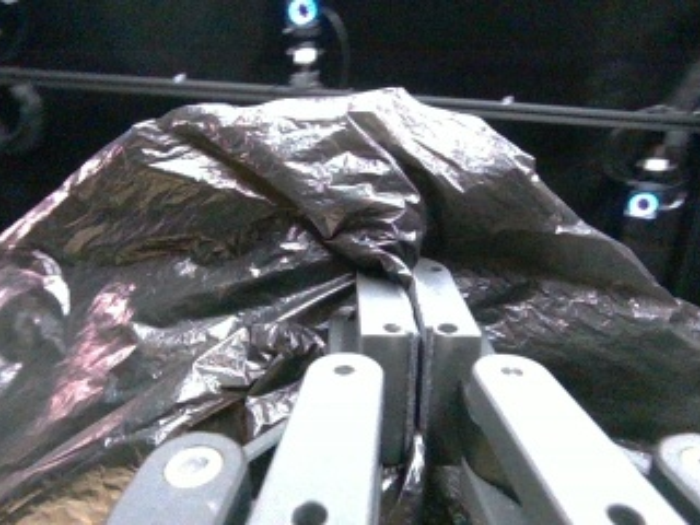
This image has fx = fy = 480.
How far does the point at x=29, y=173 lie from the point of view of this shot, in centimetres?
141.1 centimetres
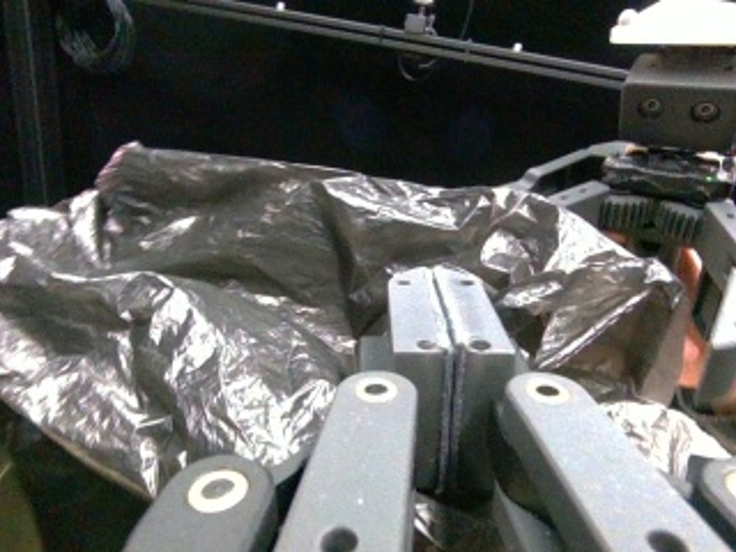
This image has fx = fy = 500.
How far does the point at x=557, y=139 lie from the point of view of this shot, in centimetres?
116.5 centimetres
